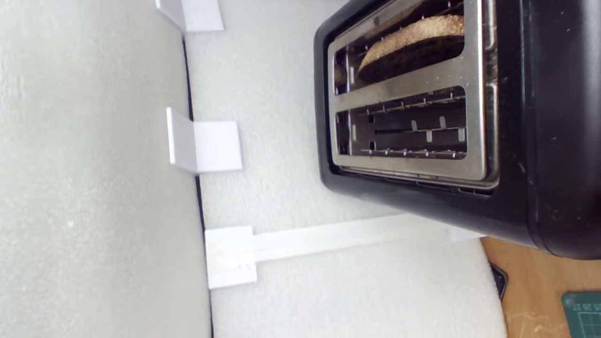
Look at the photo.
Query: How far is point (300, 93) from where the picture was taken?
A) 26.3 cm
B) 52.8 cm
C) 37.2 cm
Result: B)
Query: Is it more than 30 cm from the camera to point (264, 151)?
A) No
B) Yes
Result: B)
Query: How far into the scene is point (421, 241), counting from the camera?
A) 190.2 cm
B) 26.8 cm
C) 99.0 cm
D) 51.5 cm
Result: D)
